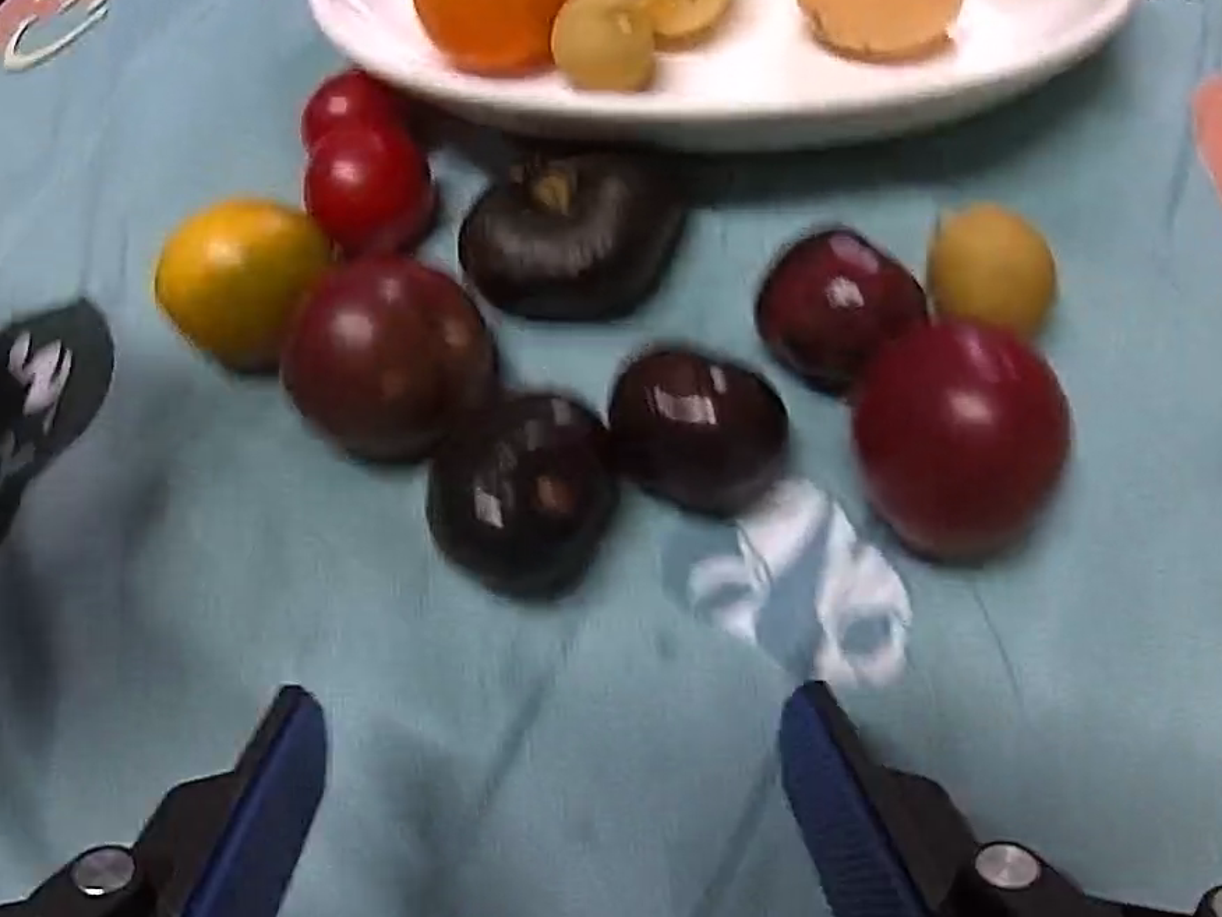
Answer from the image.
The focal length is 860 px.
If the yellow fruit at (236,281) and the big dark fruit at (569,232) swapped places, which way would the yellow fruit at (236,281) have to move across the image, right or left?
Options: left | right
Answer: right
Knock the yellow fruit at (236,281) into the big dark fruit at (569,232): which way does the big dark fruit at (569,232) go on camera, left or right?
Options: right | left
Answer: right
